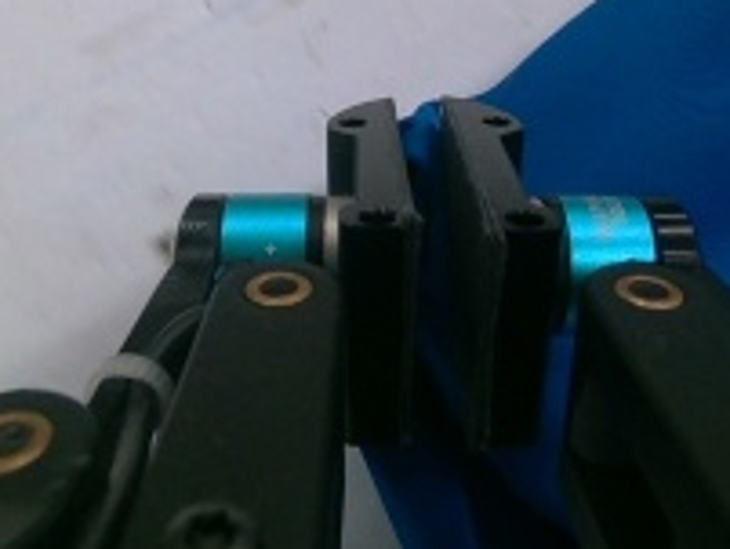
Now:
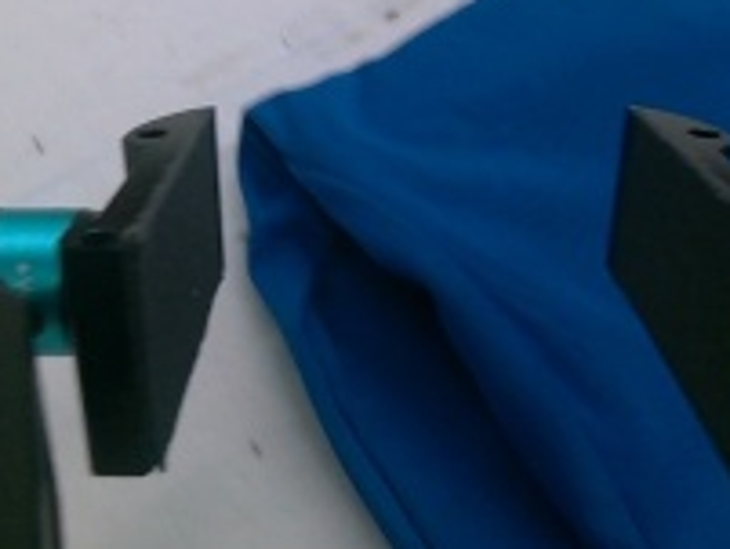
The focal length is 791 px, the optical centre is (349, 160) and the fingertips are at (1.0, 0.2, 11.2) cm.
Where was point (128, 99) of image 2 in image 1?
[14, 69]
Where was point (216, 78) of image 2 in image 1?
[124, 44]
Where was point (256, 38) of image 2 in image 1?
out of view
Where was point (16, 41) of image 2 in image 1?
out of view
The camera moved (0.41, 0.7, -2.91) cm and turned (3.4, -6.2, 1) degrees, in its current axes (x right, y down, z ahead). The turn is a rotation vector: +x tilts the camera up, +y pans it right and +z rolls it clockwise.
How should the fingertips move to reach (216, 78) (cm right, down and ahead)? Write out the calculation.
Same point in image 1: (124, 44)
Lens distortion: small
Without the rotation = (124, 44) rotated by (-3.4, 6.2, -1) degrees = (214, 97)
Parallax in y = 97 - 78 = 19 px
Pixels from centre = 97 - 160 = -63 px
Depth = (focal length · move down - pixels from centre · move ahead) / parallax = (791 · 0.7 - (-63) · (-2.91)) / 19 = (553.7 - 183.33) / 19 = 370.37 / 19 = 19.5 cm
Right of the camera = (x - centre x) · depth / focal length = (216 - 349) · 19.5 / 791 = -3.3 cm
Down from the camera = (y - centre y) · depth / focal length = (78 - 160) · 19.5 / 791 = -2.0 cm
Offset = (right, down, depth) - fingertips = (-3.3, -2.0, 19.5) - (1.0, 0.2, 11.2) = (-4.3, -2.2, 8.3) cm
Is that point where the fingertips would close? no
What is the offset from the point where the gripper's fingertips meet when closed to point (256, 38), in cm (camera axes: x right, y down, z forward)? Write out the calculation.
Same point in image 1: out of view, so can't triangulate
Depth by eye ≈ 20.8 cm
Right of the camera = (x - centre x) · depth / focal length = (256 - 349) · 20.8 / 791 = -2.4 cm
Down from the camera = (y - centre y) · depth / focal length = (38 - 160) · 20.8 / 791 = -3.2 cm
Offset = (right, down, depth) - fingertips = (-2.4, -3.2, 20.8) - (1.0, 0.2, 11.2) = (-3.4, -3.4, 9.6) cm
Is that point where the fingertips would close? no
